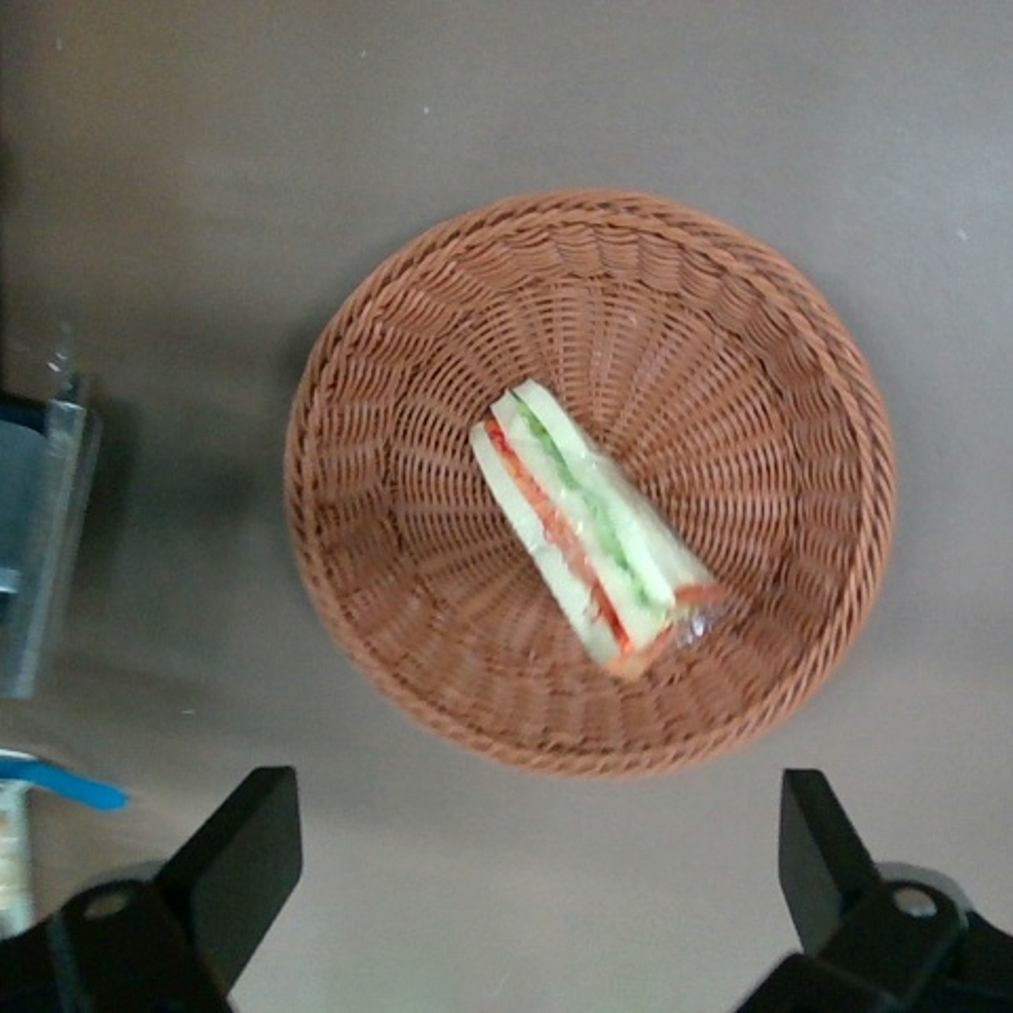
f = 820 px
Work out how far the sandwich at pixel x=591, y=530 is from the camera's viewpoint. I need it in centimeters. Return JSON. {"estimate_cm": 35.6}
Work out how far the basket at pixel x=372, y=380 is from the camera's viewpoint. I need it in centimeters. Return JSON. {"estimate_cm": 40.3}
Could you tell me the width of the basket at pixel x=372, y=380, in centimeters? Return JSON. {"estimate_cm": 29.0}
